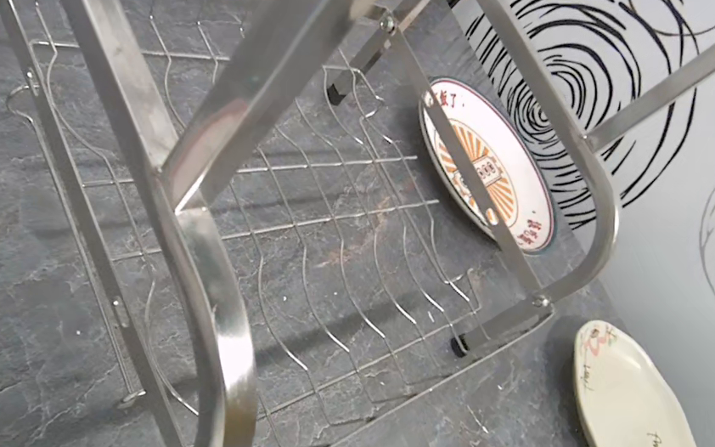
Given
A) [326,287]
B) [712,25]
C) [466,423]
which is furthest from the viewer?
[712,25]

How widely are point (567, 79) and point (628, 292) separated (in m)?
0.26

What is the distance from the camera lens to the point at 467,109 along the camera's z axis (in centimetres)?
66.5

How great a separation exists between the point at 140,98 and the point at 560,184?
0.73 metres

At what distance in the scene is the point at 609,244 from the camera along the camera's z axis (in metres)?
0.39

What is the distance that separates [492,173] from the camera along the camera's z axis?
64.8 centimetres

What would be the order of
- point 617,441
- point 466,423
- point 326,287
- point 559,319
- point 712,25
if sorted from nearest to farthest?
point 326,287
point 466,423
point 617,441
point 559,319
point 712,25

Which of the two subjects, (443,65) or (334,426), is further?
(443,65)

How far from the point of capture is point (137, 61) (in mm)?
161

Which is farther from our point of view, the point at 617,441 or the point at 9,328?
the point at 617,441

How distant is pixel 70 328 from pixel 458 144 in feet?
0.98

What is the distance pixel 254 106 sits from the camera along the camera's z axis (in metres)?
0.13

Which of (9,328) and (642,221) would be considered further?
(642,221)

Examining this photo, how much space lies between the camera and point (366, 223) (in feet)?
1.51

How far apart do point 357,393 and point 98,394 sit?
0.17 meters

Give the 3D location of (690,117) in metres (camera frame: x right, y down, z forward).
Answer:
(0.362, -0.103, 0.717)

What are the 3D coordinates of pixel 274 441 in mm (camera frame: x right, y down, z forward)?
(-47, 115, 305)

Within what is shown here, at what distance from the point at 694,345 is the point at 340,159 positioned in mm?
497

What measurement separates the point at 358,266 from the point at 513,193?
0.29m

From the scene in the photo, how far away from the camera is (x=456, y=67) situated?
737 mm

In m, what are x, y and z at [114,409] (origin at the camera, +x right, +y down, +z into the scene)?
(-0.118, 0.084, 0.253)

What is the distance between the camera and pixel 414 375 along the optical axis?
41.2 centimetres

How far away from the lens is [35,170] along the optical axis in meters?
0.29
